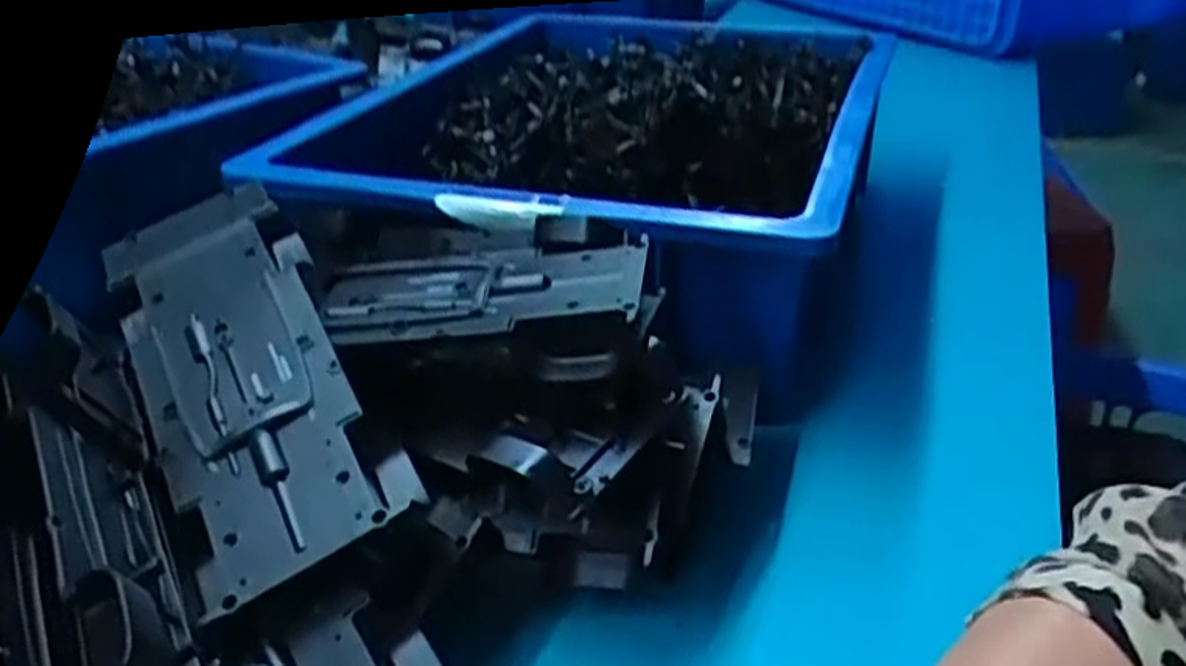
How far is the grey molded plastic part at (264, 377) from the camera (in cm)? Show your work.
Edge pixels: (150, 226), (314, 565)
Actual span ≈ 14.2 cm
Span in pixels = sqrt((314 - 150)^2 + (565 - 226)^2) = 377 px
Focal length ≈ 1010 px
Distance from the camera = focal length * actual span / span in pixels = 1010 * 14.2 / 377 = 38.0 cm
